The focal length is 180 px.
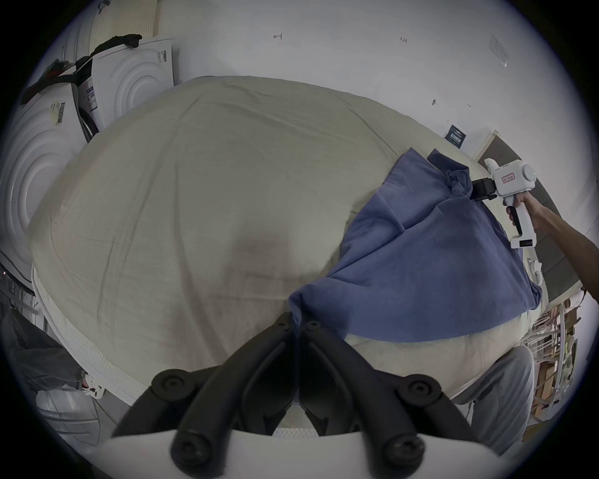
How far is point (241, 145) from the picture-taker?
218mm

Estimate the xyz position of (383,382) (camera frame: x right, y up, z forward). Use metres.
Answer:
(0.031, -0.053, 0.047)

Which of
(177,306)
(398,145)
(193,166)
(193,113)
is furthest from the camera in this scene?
(398,145)

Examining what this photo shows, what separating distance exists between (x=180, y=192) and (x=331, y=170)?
0.184 m

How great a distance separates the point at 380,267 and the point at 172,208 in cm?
20.9

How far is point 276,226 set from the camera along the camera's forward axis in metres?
0.156

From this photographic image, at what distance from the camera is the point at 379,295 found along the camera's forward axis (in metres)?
0.132

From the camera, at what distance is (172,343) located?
0.290 ft

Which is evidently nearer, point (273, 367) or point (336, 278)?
point (273, 367)

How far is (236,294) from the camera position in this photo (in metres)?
0.119

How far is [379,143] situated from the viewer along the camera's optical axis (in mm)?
307

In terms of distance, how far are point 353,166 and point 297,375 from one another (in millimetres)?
250

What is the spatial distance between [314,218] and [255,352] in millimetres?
129

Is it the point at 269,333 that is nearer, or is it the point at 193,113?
the point at 269,333

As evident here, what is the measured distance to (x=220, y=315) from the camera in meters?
0.108

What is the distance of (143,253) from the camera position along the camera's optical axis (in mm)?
118

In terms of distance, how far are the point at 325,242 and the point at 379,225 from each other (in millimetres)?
62

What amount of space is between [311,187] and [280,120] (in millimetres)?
194

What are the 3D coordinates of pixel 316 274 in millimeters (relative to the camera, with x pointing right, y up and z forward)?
(13, -27, 139)

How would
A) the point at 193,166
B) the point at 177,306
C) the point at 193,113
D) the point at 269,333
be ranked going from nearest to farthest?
the point at 269,333 < the point at 177,306 < the point at 193,166 < the point at 193,113

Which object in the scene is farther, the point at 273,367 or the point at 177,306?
the point at 177,306

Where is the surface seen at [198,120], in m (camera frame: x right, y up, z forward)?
(-0.195, 0.231, 0.253)

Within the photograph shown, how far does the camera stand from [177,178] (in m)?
0.169
